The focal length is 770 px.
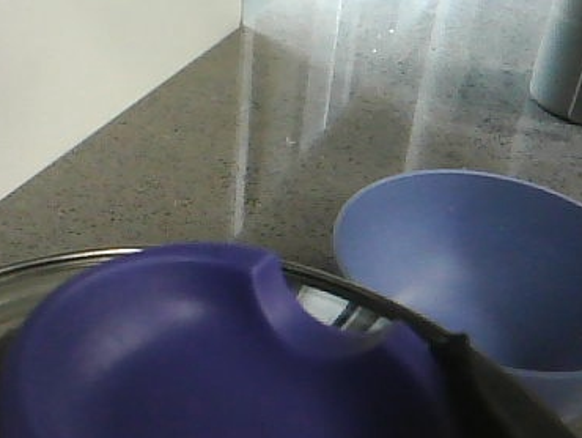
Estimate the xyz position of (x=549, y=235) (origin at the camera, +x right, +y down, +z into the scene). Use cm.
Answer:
(13.8, 0.8, 42.9)

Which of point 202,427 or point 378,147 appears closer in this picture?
point 202,427

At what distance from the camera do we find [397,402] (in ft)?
0.32

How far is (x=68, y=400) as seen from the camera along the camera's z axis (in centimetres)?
9.1

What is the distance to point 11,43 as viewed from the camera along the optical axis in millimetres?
435

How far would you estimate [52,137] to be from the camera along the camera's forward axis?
505 millimetres

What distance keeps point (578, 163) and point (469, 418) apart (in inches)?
20.79

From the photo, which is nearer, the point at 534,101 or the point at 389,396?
the point at 389,396

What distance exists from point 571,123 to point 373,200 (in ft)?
0.98

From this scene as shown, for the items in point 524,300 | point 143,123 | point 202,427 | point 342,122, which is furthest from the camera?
point 342,122

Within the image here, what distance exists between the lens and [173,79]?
0.63 metres

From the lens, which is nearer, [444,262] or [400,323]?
[400,323]

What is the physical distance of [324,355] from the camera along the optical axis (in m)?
0.10

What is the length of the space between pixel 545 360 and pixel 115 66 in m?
0.34

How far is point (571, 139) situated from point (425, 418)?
56.0cm

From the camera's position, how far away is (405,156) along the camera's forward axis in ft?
1.86

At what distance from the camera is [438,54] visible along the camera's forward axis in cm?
73.1

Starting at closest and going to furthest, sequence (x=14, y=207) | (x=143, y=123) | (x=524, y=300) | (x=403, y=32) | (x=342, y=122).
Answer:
(x=524, y=300) → (x=14, y=207) → (x=143, y=123) → (x=342, y=122) → (x=403, y=32)

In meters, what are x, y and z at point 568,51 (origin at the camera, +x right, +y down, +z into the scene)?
(0.213, -0.129, 0.609)

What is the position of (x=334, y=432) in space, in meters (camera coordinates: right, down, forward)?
(0.005, 0.026, 0.097)

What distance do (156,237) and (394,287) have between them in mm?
143

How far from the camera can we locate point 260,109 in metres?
0.60
